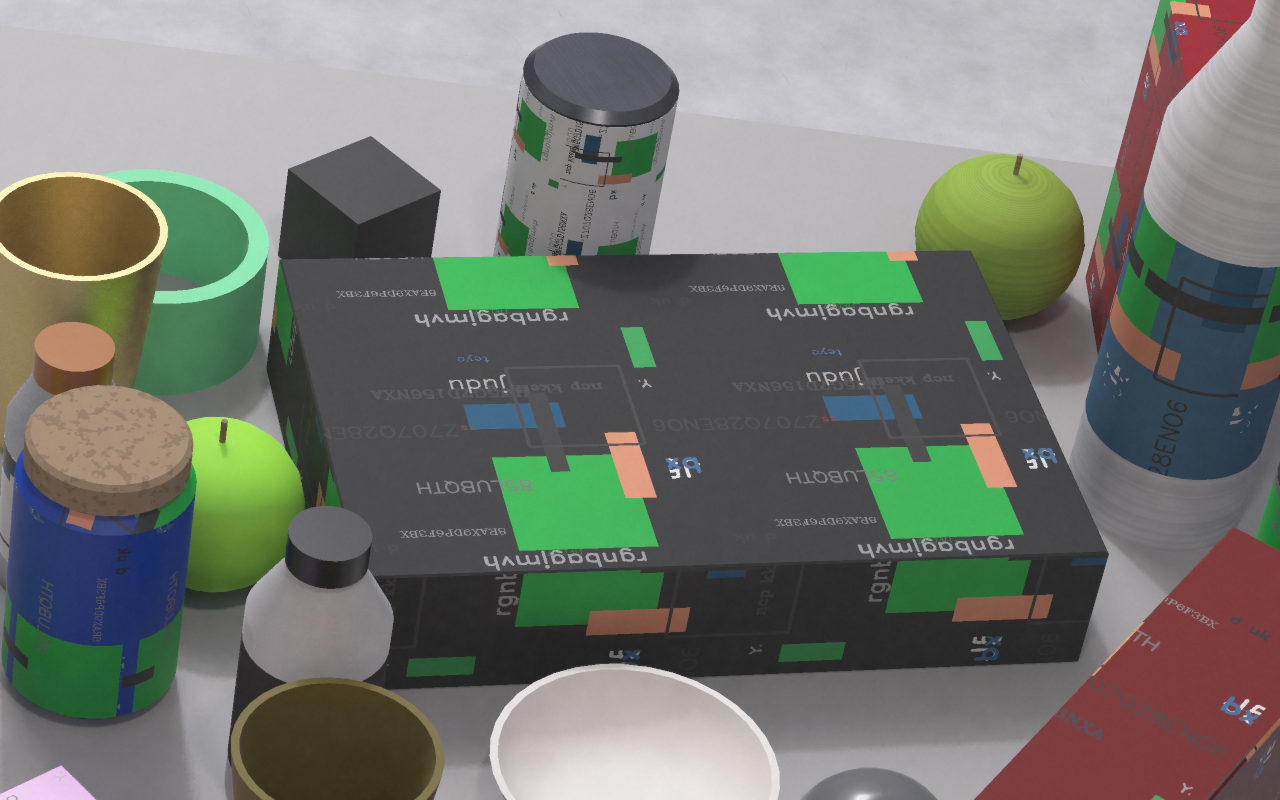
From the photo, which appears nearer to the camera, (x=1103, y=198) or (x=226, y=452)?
(x=226, y=452)

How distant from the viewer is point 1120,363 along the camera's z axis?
1706mm

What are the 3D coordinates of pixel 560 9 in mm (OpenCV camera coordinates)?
(-60, -293, 3128)

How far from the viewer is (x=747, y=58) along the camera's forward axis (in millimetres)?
3113

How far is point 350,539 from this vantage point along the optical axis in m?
1.480

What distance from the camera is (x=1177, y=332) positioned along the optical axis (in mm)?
1676

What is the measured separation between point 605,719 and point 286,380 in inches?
8.44

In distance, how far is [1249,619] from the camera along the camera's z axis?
1.283 meters

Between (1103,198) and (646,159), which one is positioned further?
(1103,198)

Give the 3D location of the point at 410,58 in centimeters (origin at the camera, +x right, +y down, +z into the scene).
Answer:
(-16.8, -24.9, 304.7)

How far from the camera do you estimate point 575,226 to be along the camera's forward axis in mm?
1749

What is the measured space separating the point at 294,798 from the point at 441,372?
9.22 inches

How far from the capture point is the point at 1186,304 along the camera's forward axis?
5.470ft

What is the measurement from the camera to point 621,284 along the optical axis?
68.20 inches

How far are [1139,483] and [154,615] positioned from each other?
1.408 feet

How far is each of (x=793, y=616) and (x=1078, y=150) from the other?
150.4 cm

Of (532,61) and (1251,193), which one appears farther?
(532,61)
